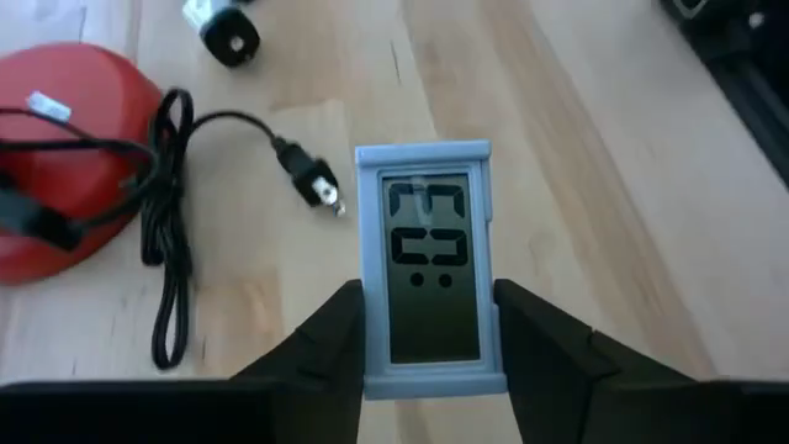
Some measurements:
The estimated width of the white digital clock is 0.031 m.
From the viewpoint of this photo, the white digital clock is 0.098 m away.
